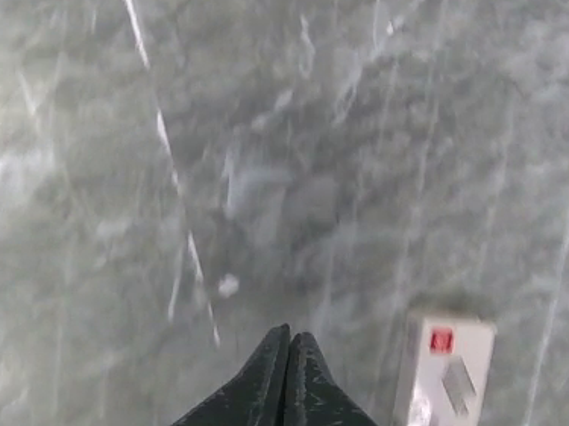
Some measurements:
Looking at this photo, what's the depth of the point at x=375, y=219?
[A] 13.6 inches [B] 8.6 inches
B
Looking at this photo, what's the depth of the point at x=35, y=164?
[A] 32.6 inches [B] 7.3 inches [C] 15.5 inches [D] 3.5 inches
B
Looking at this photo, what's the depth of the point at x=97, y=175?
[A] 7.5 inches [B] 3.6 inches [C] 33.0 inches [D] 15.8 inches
A
